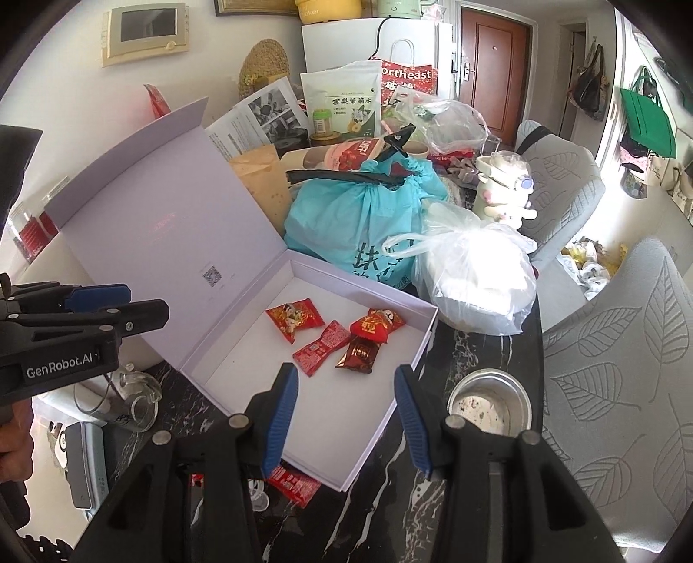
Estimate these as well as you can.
how far away is the red flat packet @ (322, 347) from the camera in this shot
Answer in inches. Return JSON. -> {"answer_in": 13.3}
how far away is the metal bowl @ (490, 405) from the camera in this shot
Answer in inches. Return JSON. -> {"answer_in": 10.8}
how far away is the brown packet @ (358, 354) from the camera in this shot
Answer in inches. Return JSON. -> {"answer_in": 12.8}
how far away is the red-gold packet @ (376, 324) from the camera in this shot
Answer in inches. Return JSON. -> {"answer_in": 12.8}
how far away is the white bag @ (477, 282) from the camera in this shot
Answer in inches. Return JSON. -> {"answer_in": 11.5}
